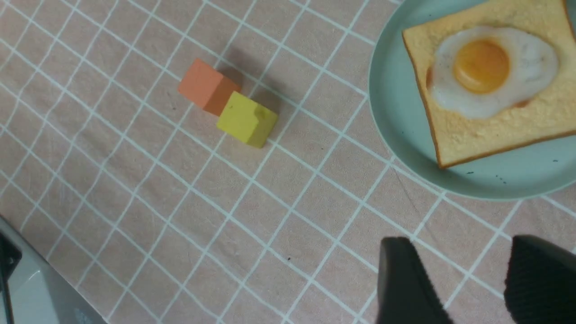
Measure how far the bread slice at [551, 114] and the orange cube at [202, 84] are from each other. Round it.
Around 28 centimetres
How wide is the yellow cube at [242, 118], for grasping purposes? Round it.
Around 4 centimetres
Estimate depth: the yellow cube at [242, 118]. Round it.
Around 35 centimetres
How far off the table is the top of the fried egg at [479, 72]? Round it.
Around 3 centimetres
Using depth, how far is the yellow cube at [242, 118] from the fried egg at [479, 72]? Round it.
Around 19 centimetres
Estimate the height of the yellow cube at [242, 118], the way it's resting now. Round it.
Around 4 centimetres
